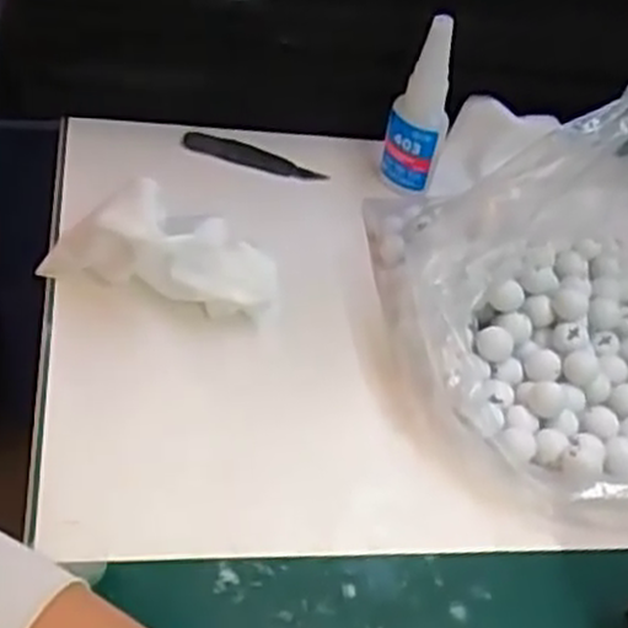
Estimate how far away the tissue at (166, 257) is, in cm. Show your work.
Edges: (58, 240), (277, 290)
True span parallel to the image plane: about 10.7 cm
Apparent span = sqrt((277 - 58)^2 + (290 - 240)^2) = 225 px
Focal length: about 900 px
Depth = focal length * true span / apparent span = 900 * 10.7 / 225 = 42.8 cm
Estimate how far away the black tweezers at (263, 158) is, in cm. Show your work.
Edges: (183, 135), (325, 180)
True span parallel to the image plane: about 8.8 cm
Apparent span = sqrt((325 - 183)^2 + (180 - 135)^2) = 149 px
Depth = focal length * true span / apparent span = 900 * 8.8 / 149 = 53.2 cm
